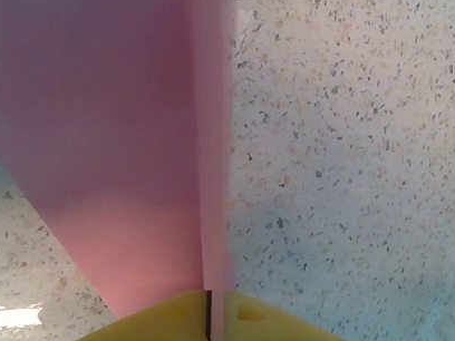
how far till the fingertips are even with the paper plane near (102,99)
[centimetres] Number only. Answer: 4.5
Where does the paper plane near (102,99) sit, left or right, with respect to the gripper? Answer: left
